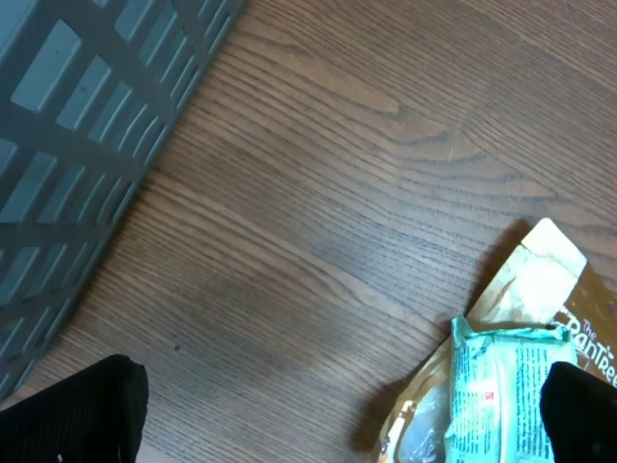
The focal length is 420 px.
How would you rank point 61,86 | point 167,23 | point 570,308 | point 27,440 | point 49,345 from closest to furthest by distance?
point 27,440
point 61,86
point 167,23
point 570,308
point 49,345

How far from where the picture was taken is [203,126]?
287 mm

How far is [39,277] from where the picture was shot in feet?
0.676

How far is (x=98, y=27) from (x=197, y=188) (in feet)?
0.474

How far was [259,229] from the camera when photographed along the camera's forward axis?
28.6 centimetres

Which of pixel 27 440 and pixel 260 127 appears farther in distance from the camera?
pixel 260 127

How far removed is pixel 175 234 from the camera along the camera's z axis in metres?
0.285

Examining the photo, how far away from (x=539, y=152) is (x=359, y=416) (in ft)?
0.744

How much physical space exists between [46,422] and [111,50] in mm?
137

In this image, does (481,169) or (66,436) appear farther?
(481,169)

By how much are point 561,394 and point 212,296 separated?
23.2cm

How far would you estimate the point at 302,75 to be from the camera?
0.948ft

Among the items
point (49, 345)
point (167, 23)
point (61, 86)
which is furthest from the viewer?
point (49, 345)

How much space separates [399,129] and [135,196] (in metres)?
0.184

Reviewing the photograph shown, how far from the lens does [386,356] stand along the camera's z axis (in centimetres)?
28.5

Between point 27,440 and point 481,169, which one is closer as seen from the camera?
point 27,440

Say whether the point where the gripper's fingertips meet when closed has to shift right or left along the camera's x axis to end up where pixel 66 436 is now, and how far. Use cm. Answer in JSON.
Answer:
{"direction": "left", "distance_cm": 4.9}

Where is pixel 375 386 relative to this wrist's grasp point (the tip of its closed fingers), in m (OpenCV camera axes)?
(0.040, 0.073, 0.190)

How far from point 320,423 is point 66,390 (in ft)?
0.775

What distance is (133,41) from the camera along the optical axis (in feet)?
0.561

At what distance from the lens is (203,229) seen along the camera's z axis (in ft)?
0.937

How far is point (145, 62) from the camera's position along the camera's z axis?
7.48 inches

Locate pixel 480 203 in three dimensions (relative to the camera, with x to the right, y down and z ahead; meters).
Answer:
(0.122, -0.020, 0.288)

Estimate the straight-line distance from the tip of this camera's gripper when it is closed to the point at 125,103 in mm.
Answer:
159

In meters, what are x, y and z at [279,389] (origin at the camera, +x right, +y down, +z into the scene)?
(-0.019, 0.106, 0.284)

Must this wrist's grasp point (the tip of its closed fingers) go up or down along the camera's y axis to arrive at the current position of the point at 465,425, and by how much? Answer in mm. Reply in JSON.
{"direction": "down", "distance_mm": 86}

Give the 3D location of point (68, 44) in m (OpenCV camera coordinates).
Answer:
(-0.075, -0.059, 0.137)
